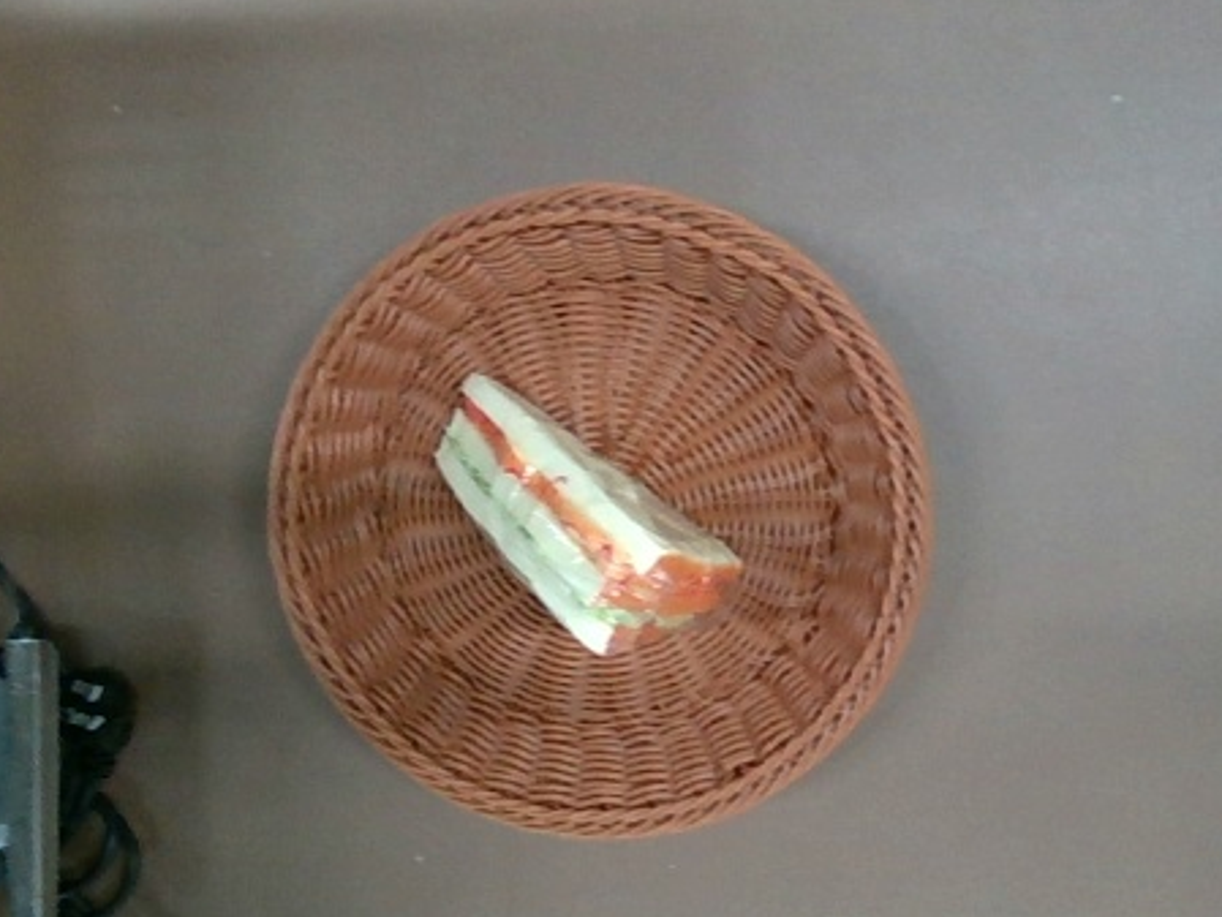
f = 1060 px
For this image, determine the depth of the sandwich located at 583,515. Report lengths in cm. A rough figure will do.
The sandwich located at 583,515 sits about 41 cm away.

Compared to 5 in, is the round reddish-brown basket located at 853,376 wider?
yep

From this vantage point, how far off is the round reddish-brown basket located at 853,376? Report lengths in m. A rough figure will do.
It's about 0.45 m away.

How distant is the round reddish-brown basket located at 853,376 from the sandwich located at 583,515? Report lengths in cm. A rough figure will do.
Around 13 cm, point to point.

